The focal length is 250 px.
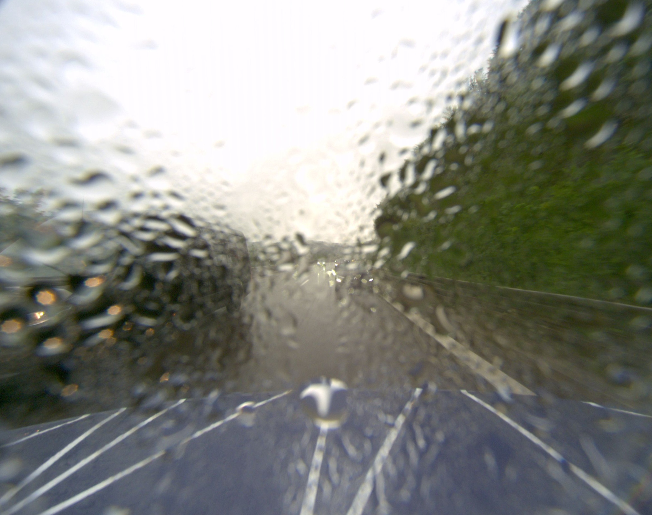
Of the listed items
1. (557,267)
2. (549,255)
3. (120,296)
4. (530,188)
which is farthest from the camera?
(530,188)

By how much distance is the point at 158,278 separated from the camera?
14.6 ft

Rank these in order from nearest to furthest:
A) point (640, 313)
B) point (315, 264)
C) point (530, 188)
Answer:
point (640, 313), point (530, 188), point (315, 264)

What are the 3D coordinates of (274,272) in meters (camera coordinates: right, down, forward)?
(-5.66, 1.72, 28.10)

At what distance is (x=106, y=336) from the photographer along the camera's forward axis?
3549 millimetres

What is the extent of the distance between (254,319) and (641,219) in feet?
28.6

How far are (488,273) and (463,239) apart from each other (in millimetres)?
2142

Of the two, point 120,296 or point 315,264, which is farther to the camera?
point 315,264

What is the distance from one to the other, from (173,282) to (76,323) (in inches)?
66.5

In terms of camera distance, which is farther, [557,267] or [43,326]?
[557,267]

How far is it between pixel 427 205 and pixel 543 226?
14.7 m

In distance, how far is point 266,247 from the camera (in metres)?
48.0

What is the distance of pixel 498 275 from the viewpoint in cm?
729

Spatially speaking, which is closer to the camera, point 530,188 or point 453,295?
point 453,295

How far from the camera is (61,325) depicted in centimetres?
296

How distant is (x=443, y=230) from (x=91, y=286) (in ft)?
53.0

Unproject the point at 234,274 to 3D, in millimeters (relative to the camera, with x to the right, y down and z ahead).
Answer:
(-2697, 505, 7642)

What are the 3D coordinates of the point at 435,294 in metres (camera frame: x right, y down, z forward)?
(3.54, 1.19, 7.96)

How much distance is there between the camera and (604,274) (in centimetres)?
446

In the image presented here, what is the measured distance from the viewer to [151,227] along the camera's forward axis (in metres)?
4.57

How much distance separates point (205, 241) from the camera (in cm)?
637

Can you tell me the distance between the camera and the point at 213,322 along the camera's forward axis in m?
6.87

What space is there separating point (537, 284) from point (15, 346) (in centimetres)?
942
